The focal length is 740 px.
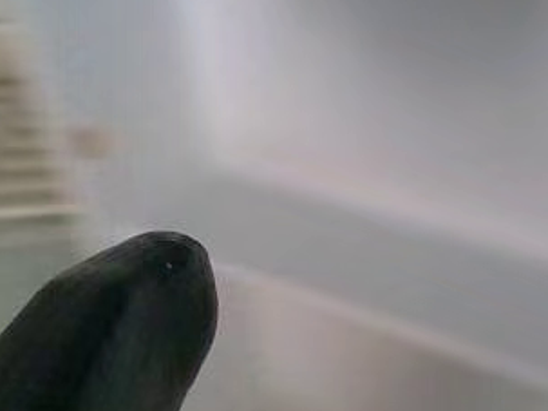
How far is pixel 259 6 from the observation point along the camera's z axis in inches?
11.63

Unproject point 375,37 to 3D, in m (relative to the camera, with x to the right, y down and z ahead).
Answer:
(0.037, -0.062, 0.270)

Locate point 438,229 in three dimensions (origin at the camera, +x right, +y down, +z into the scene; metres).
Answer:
(0.068, 0.010, 0.299)

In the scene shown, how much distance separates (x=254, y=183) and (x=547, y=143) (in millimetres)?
147

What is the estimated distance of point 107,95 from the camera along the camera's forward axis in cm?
32.5

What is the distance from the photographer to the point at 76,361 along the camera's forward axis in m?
0.069

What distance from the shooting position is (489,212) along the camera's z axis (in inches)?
11.01

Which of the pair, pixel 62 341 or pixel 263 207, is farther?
pixel 263 207

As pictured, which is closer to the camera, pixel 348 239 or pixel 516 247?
pixel 516 247

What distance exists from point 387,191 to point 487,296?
6.0 centimetres

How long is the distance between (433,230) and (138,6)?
6.03 inches

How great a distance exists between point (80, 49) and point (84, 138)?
1.46 inches

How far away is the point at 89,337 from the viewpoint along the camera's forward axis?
0.235 ft

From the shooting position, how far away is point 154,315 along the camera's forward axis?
0.084m

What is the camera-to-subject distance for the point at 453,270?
0.301m

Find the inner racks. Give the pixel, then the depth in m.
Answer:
(427, 344), 0.277 m

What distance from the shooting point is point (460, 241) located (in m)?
0.295

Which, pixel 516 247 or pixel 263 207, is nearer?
pixel 516 247
